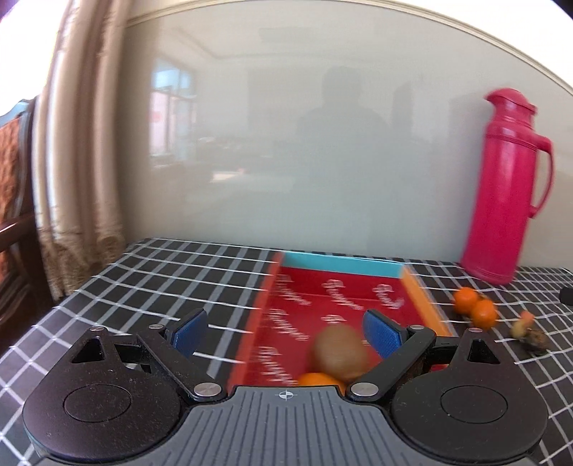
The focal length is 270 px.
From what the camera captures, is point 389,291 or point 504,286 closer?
point 389,291

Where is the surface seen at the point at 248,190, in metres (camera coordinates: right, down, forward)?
(-0.076, -0.114, 0.527)

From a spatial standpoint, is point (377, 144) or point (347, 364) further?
point (377, 144)

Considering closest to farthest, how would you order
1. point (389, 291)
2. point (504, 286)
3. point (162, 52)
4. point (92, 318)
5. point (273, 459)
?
point (273, 459) < point (92, 318) < point (389, 291) < point (504, 286) < point (162, 52)

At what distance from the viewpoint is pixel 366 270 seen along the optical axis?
34.0 centimetres

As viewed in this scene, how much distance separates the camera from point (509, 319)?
29.5cm

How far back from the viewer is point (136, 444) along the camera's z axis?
1.43 inches

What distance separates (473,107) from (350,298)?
0.49m

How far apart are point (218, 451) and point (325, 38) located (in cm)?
58.6

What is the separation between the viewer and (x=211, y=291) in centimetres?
35.1

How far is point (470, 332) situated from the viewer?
0.08 meters

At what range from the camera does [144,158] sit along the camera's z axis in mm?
518

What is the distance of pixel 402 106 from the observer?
1.433 ft

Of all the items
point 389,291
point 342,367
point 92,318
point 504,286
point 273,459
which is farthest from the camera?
point 504,286

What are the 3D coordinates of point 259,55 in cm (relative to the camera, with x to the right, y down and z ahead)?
(-5.4, -38.0, 42.9)

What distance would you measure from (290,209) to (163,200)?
28.8 cm

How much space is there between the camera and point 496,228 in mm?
389

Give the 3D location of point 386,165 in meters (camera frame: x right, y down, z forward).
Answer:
(0.196, -0.160, 0.482)

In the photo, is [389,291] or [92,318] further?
[389,291]

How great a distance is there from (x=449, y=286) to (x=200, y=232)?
1.672 feet

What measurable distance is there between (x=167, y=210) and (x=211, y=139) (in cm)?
18.8

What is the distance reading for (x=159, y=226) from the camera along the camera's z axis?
1.874 ft

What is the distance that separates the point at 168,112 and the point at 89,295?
0.40 metres
